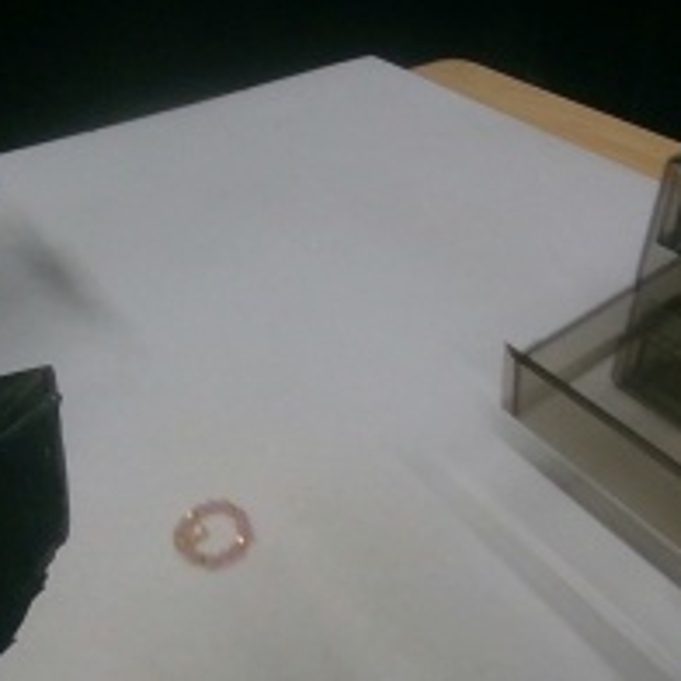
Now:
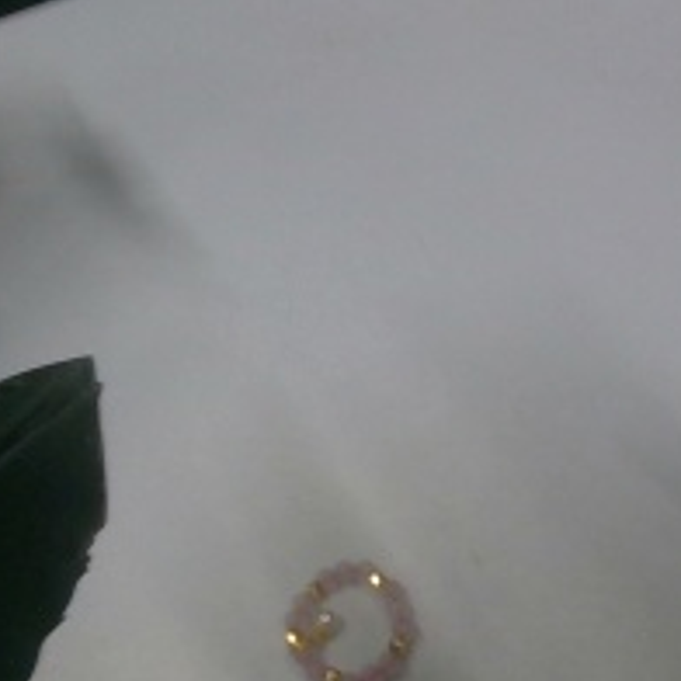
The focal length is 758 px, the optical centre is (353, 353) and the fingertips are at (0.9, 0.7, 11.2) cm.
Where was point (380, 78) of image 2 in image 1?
[254, 216]
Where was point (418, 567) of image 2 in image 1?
[258, 502]
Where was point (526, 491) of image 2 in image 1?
[327, 462]
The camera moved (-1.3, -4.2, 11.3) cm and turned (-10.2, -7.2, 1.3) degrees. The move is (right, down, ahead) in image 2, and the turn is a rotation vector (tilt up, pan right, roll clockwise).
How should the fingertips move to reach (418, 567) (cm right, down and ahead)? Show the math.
Same point in image 1: (258, 502)
Lens distortion: small
With the camera's turn undone = (258, 502) rotated by (10.2, 7.2, -1.3) degrees = (357, 365)
Parallax in y = 365 - 567 = -202 px
Pixels from centre = 365 - 353 = 12 px
Depth = (focal length * move down - pixels from centre * move ahead) / parallax = (758 * (-4.2) - 12 * 11.3) / (-202) = (-3183.6 - 135.6) / (-202) = -3319.2 / (-202) = 16.4 cm
Right of the camera = (x - centre x) * depth / focal length = (418 - 353) * 16.4 / 758 = 1.4 cm
Down from the camera = (y - centre y) * depth / focal length = (567 - 353) * 16.4 / 758 = 4.6 cm
From the fingertips = (right, down, depth) - fingertips = (1.4, 4.6, 16.4) - (0.9, 0.7, 11.2) = (0.5, 3.9, 5.2) cm
Between the fingers? no
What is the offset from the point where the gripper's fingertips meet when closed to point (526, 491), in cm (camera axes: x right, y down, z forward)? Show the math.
Same point in image 1: (327, 462)
Lens distortion: small
With the camera's turn undone = (327, 462) rotated by (10.2, 7.2, -1.3) degrees = (423, 326)
Parallax in y = 326 - 491 = -165 px
Pixels from centre = 326 - 353 = -27 px
Depth = (focal length * move down - pixels from centre * move ahead) / parallax = (758 * (-4.2) - (-27) * 11.3) / (-165) = (-3183.6 - (-305.1)) / (-165) = -2878.5 / (-165) = 17.4 cm
Right of the camera = (x - centre x) * depth / focal length = (526 - 353) * 17.4 / 758 = 4.0 cm
Down from the camera = (y - centre y) * depth / focal length = (491 - 353) * 17.4 / 758 = 3.2 cm
From the fingertips = (right, down, depth) - fingertips = (4.0, 3.2, 17.4) - (0.9, 0.7, 11.2) = (3.1, 2.5, 6.2) cm
Between the fingers? no
